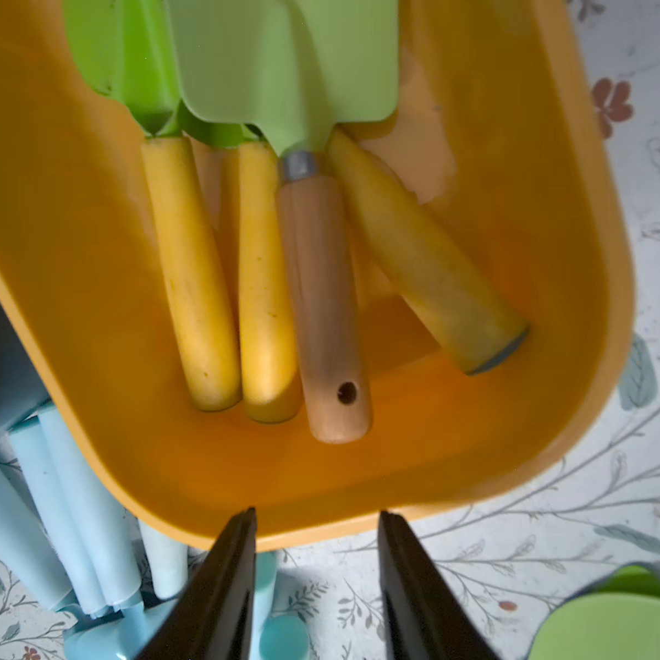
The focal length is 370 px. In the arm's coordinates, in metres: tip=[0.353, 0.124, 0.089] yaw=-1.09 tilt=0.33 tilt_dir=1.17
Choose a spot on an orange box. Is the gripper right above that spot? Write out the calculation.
Orange box: at (569, 343)
Spot straight below the gripper: (345, 456)
Gap right in the picture: about 0.060 m
Gap up in the picture: about 0.045 m
Picture right, in the arm's axes = (cos(yaw), sin(yaw)) = (cos(-1.09), sin(-1.09)) = (0.462, -0.887)
Picture up, in the arm's axes = (-sin(yaw), cos(yaw)) = (0.887, 0.462)
Move = gap right * picture right + gap up * picture up = 0.060 * (0.462, -0.887) + 0.045 * (0.887, 0.462) = (0.068, -0.032) m
Target = tip + move = (0.353, 0.124) + (0.068, -0.032) = (0.421, 0.092) m
Distance to move = sqrt(0.068^2 + (-0.032)^2) = 0.075 m
Lined up (within 0.02 m)? 0.075 >= 0.02, so no
